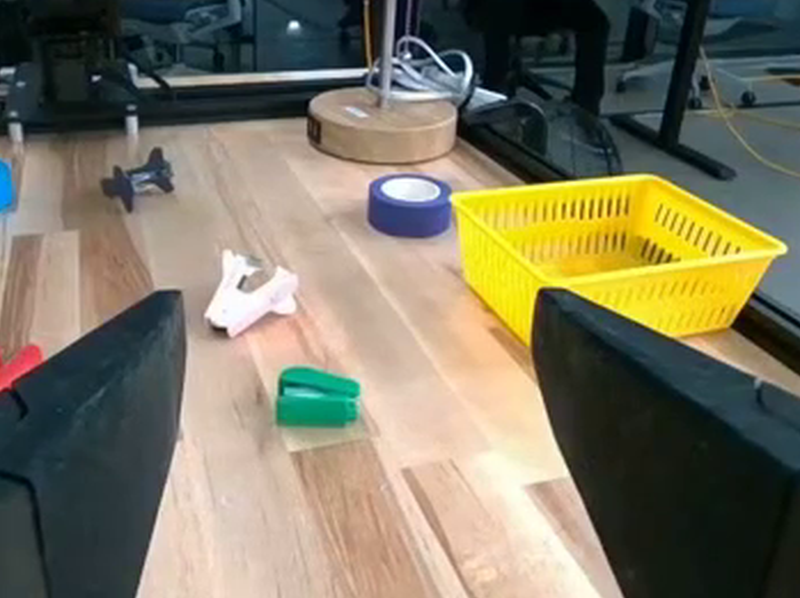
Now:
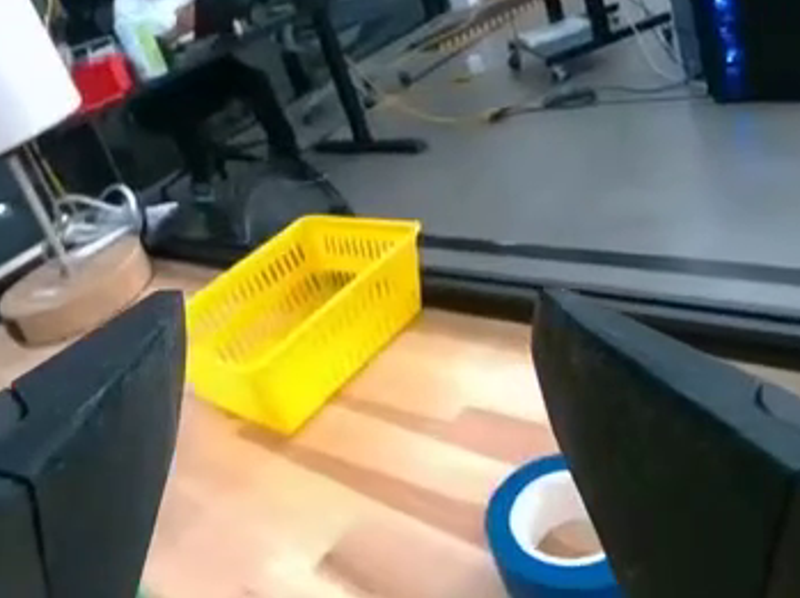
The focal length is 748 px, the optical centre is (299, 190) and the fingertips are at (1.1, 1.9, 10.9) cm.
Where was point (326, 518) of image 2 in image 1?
[549, 451]
